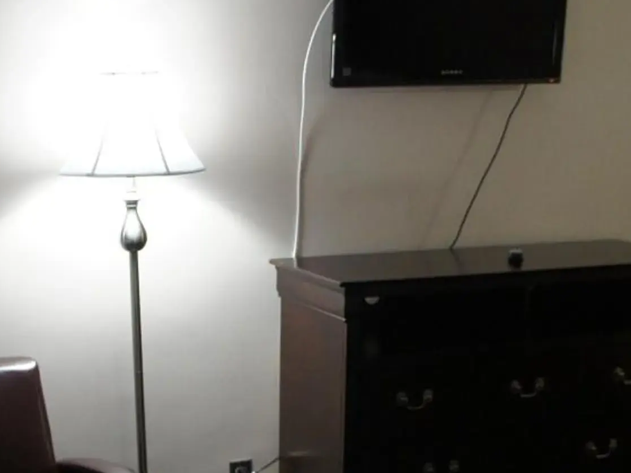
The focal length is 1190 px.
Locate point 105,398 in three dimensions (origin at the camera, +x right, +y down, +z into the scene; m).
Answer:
(-0.56, 0.43, 3.11)

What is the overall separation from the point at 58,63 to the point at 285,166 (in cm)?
68

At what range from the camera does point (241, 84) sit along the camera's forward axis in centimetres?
319

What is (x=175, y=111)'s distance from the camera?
3114 millimetres

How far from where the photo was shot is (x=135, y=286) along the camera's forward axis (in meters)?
2.93

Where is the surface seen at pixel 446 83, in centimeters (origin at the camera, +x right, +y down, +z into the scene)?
(36, -42, 335)

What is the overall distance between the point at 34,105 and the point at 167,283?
59 cm

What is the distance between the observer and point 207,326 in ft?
10.6

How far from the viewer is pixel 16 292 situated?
2.99 m

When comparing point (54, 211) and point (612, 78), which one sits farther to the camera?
point (612, 78)

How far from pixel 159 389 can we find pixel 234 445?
0.92 feet

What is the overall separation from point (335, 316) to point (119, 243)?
598 mm

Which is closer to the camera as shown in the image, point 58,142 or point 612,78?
point 58,142

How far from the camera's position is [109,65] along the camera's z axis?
3029 mm

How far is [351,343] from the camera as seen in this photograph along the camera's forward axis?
9.51 feet

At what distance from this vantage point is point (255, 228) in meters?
3.26

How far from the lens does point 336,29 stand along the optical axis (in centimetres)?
320

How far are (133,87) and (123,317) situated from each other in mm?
651

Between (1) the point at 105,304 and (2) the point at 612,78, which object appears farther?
(2) the point at 612,78

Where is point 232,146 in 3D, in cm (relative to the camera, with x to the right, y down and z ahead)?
(-23, -24, 320)

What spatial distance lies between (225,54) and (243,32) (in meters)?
0.08
